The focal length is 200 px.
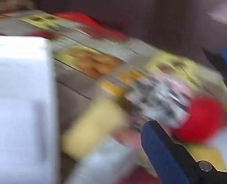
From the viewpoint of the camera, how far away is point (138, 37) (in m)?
0.797

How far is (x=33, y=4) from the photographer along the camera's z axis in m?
0.747

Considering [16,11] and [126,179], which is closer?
[126,179]

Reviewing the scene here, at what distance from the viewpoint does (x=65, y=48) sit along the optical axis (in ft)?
1.394

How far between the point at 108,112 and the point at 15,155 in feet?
0.322

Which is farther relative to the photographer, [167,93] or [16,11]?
[16,11]

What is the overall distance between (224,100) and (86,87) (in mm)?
262

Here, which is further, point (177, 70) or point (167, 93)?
point (177, 70)

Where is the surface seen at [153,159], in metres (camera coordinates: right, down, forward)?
(0.022, 0.034, 0.098)

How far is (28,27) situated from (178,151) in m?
0.528

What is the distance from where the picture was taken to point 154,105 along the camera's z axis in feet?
0.687

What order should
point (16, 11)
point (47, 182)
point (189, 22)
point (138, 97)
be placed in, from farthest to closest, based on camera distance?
point (16, 11) > point (189, 22) > point (138, 97) > point (47, 182)

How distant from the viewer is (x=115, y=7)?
799 millimetres

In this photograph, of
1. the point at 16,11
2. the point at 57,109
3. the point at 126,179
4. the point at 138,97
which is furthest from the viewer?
the point at 16,11

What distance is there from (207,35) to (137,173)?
23.81 inches

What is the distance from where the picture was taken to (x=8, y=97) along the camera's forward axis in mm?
245

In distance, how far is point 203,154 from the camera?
8.25 inches

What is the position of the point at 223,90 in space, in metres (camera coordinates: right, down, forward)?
(0.230, 0.005, 0.378)

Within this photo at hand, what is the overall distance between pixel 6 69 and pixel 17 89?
2.44 inches

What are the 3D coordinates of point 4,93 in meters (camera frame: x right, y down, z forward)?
(-0.146, 0.005, 0.247)

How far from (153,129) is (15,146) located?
0.146 metres

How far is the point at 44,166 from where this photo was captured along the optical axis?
17.6 centimetres

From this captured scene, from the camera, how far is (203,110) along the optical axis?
217mm
